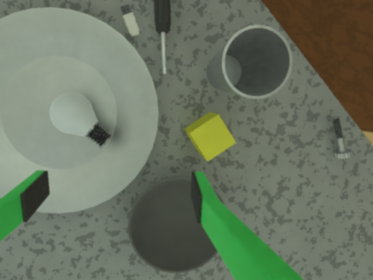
1. What's the fingertip-to-target distance if the target is the block (cm)? Digits only.
22
2. Work out how much the end effector should move sideways and vertically to point at the cup. I need it in cm.
right 14 and up 6
3. How much reach is still needed along the approach axis to get level with the bolt (cm)? Digits only.
24
4. Which way should the end effector shift to line up with the bulb, left or right?
left
5. what's the forward distance to the bulb from the fingertips along the gripper's pointing direction
I need it in cm. Digits only.
18
6. Can you see if the bolt is left of the fingertips? Return a boolean.
false
